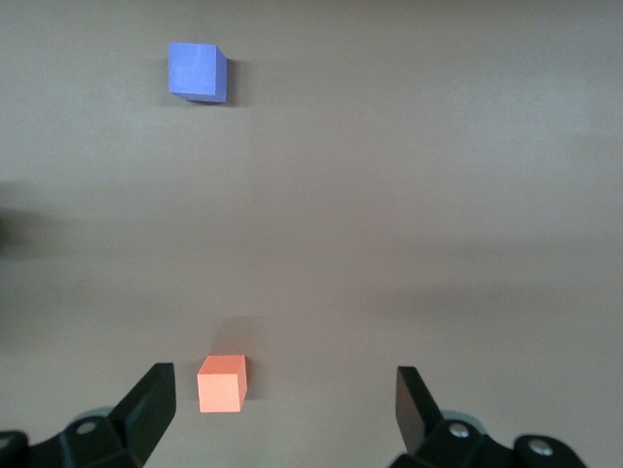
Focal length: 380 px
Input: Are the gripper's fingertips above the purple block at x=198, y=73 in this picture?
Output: no
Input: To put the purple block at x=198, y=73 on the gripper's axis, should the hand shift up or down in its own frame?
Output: up
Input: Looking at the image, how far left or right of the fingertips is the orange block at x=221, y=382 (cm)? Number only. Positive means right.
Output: -12.2
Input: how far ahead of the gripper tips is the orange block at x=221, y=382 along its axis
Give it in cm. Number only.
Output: 37.0
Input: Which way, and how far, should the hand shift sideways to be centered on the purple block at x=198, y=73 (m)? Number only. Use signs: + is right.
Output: -0.132
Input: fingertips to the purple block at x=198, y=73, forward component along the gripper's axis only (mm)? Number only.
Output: 337
